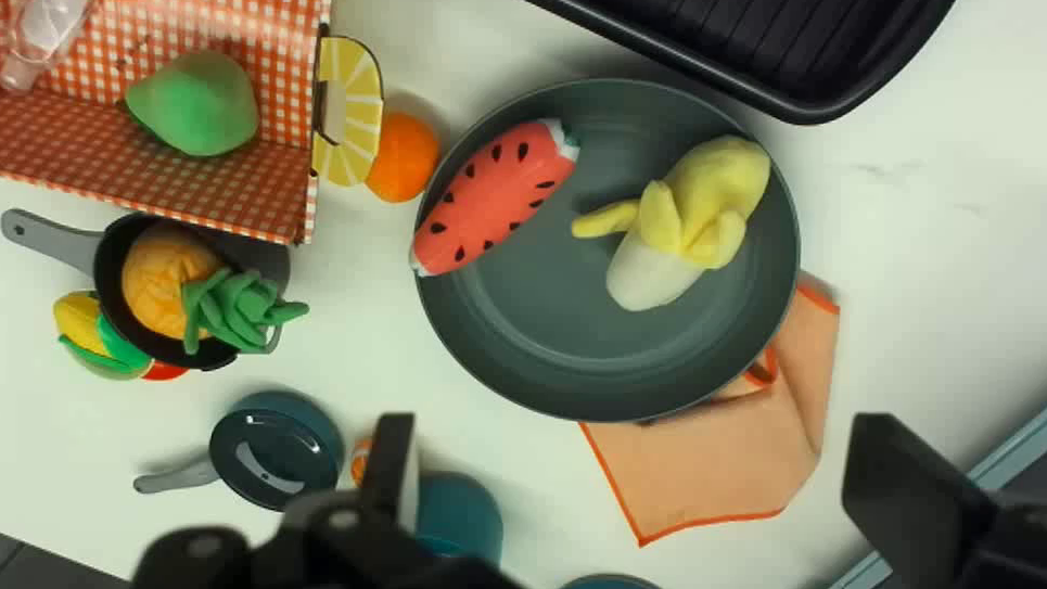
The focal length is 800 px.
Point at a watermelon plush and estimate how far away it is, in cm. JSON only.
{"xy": [494, 197], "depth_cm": 49.8}
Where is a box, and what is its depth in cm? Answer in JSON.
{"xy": [87, 168], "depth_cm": 49.8}
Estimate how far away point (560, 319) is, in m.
0.589
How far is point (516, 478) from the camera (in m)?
0.689
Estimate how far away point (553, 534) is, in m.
0.719
